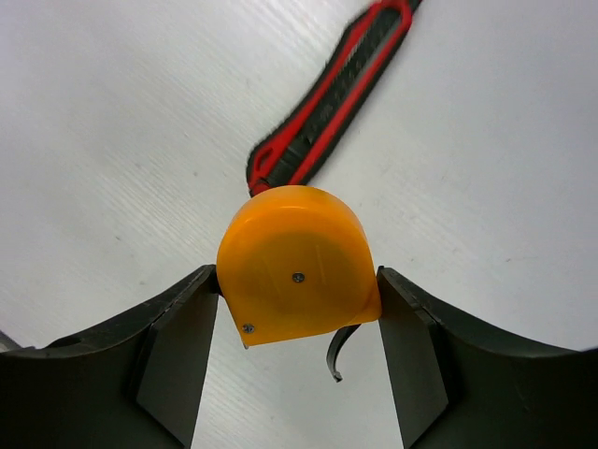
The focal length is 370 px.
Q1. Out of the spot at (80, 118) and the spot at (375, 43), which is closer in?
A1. spot at (375, 43)

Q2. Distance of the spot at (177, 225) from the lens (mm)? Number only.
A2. 250

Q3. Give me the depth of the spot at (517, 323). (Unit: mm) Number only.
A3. 248

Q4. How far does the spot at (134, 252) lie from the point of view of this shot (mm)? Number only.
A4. 256

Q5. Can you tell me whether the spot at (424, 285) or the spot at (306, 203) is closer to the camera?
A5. spot at (306, 203)

